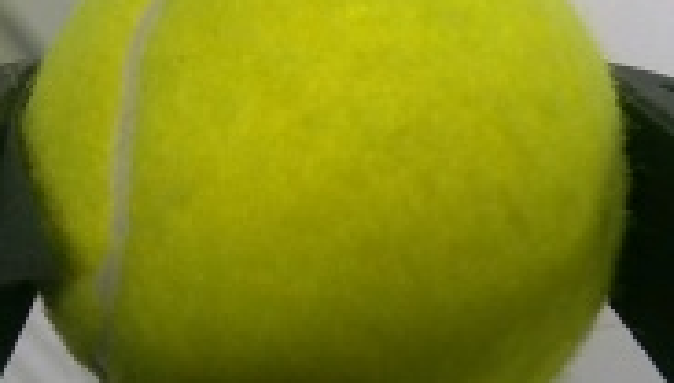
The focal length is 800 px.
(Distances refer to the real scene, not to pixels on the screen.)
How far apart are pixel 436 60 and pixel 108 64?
0.032 meters

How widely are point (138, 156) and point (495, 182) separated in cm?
3.3

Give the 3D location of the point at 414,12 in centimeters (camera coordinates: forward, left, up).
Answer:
(7.3, -0.7, 1.6)

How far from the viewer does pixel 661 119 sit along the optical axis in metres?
0.093

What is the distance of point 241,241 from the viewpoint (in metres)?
0.071

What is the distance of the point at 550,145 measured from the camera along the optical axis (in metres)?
0.077

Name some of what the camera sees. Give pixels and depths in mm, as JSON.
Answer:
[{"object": "fuzzy yellow tennis ball", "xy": [325, 174], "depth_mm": 71}]

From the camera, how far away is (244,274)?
0.072m

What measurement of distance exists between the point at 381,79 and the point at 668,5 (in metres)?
0.179

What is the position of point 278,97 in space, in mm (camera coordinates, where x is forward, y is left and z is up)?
(71, 5, 8)

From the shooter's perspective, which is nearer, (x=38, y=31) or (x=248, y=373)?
(x=248, y=373)

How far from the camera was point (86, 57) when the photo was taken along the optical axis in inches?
3.13

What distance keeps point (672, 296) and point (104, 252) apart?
6.2cm

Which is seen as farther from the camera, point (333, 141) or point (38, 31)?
point (38, 31)

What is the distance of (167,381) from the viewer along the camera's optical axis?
7.7cm

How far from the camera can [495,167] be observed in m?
0.074

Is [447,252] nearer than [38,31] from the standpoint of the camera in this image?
Yes

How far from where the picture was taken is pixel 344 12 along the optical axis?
7.3 cm
